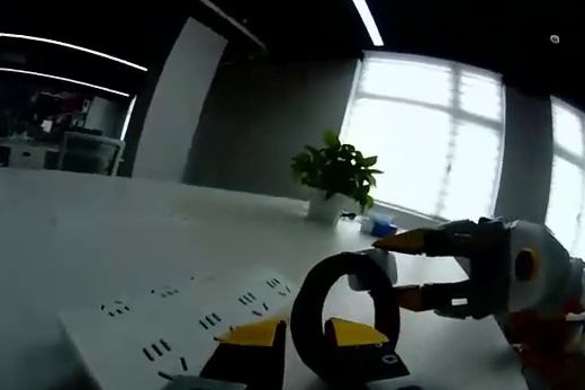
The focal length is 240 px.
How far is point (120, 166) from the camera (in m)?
2.356
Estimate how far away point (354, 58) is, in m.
2.308
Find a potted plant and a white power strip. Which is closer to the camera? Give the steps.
Potted plant: pixel (335, 169), depth: about 90.7 cm
White power strip: pixel (135, 340), depth: about 9.3 cm
Comparison: 9.3 < 90.7
Closer to the camera: white power strip
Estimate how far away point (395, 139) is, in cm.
217.8
